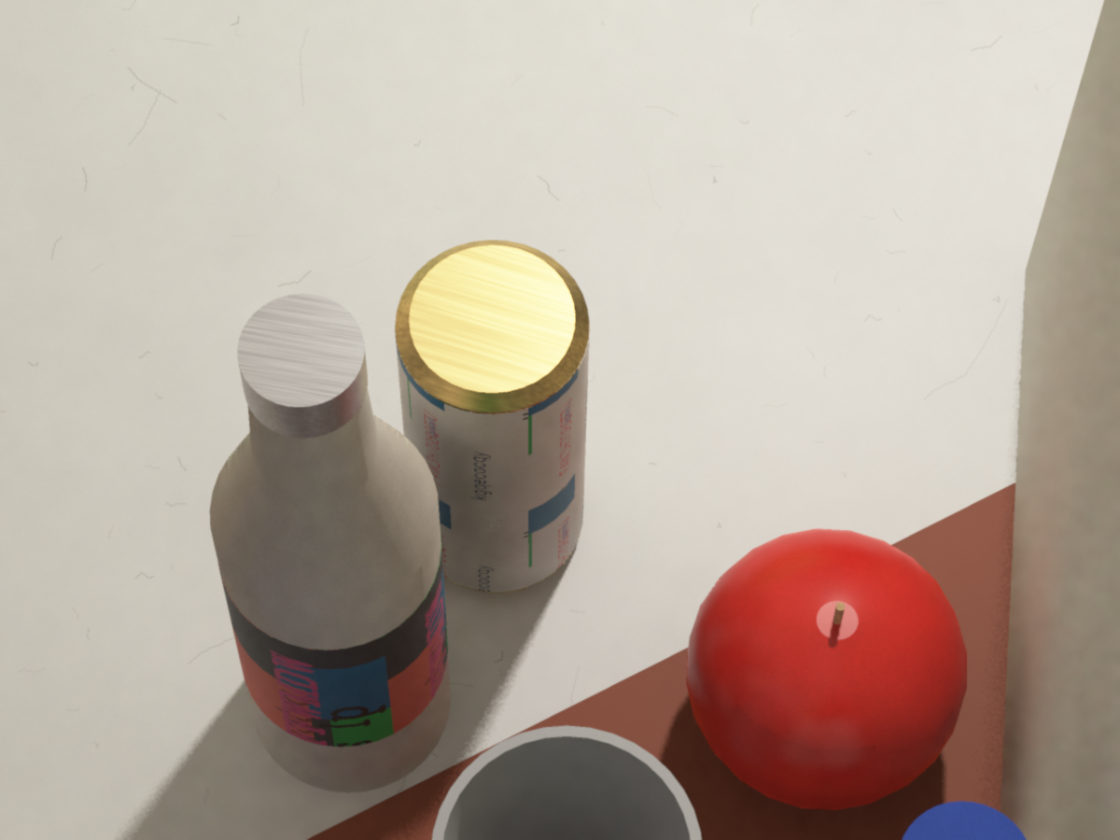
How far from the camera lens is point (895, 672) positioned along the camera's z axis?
0.890m

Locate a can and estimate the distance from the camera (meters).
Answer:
[497, 407], 0.858 meters

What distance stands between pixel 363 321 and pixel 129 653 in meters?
0.132

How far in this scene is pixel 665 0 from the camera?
1070 mm

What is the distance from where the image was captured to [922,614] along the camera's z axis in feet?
2.953

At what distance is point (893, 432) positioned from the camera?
1001 mm

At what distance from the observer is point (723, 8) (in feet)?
3.505

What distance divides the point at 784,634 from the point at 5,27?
1.167 ft

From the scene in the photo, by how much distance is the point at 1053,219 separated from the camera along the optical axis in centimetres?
95.9

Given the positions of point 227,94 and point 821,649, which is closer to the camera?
point 821,649

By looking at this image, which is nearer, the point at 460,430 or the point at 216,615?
the point at 460,430

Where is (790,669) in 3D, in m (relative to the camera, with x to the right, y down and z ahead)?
(0.064, 0.069, 0.889)

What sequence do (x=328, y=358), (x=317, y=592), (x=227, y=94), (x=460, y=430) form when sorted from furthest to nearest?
(x=227, y=94) → (x=460, y=430) → (x=317, y=592) → (x=328, y=358)

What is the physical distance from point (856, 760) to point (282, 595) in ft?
0.583

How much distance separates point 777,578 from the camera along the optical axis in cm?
90.2

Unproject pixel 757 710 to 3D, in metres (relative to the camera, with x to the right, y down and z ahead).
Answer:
(0.055, 0.081, 0.893)

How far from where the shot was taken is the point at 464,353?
0.862 m

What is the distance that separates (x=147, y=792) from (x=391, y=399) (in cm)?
14.8
